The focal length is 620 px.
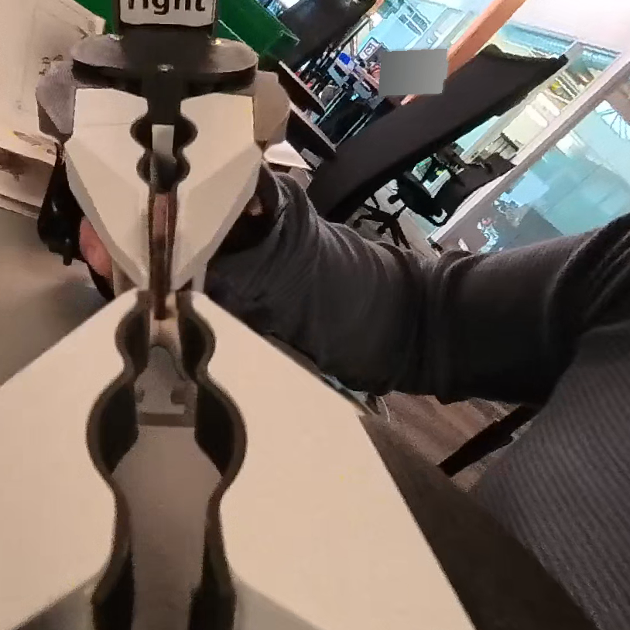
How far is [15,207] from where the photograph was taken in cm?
28.2

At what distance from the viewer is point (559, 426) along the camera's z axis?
325 millimetres

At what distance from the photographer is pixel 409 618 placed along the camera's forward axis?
2.71 inches

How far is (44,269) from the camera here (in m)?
0.266

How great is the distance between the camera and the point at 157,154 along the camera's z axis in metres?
0.212
